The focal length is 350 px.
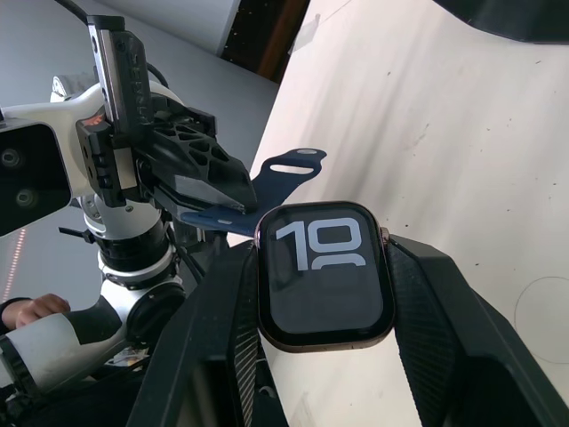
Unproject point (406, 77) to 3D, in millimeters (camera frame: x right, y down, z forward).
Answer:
(97, -104, 271)

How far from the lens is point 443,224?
7.36 inches

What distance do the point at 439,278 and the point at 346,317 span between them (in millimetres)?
23

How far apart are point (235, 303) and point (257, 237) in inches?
1.25

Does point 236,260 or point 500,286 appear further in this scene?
point 500,286

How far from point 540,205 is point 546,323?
47 mm

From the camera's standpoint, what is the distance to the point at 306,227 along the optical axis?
0.315 ft

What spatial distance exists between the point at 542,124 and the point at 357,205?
0.112m

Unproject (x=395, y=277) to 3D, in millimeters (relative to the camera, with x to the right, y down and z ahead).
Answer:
(29, 17, 89)

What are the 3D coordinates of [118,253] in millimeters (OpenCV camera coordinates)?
(-140, 36, 294)

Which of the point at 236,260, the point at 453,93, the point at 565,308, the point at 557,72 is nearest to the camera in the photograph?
the point at 236,260

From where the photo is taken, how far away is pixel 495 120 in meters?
0.176

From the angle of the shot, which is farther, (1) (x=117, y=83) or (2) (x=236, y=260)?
(1) (x=117, y=83)

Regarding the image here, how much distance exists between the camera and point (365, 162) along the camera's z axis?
0.289 metres

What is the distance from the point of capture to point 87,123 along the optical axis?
0.157 metres

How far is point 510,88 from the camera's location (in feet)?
0.572

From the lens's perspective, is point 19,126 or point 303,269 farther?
point 19,126

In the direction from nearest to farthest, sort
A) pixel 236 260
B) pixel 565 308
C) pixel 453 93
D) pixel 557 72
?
pixel 236 260 < pixel 565 308 < pixel 557 72 < pixel 453 93

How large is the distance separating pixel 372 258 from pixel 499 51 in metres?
0.172

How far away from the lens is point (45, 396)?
0.296 metres

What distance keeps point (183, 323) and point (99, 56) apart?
0.444 ft

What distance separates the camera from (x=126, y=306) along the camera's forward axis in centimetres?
32.6

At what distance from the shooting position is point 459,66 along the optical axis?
0.217 metres
